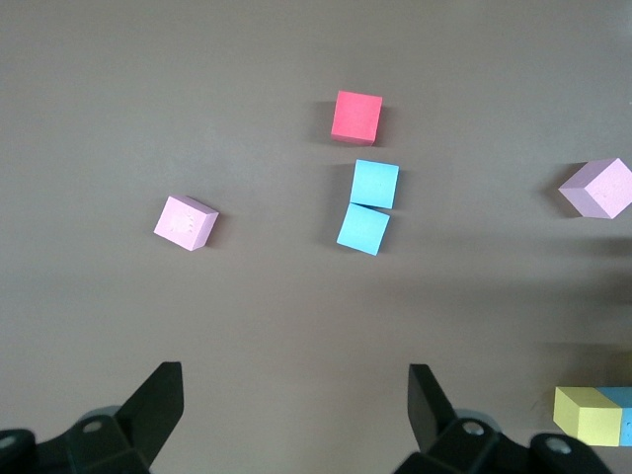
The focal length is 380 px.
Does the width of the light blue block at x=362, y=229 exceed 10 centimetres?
No.
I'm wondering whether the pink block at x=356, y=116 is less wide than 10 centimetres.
Yes.
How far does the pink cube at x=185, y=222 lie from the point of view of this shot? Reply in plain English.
Relative to the camera, the pink cube at x=185, y=222 sits at a depth of 55.7 centimetres.
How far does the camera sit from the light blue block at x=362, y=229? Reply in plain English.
The camera sees the light blue block at x=362, y=229 at a depth of 54.5 centimetres.
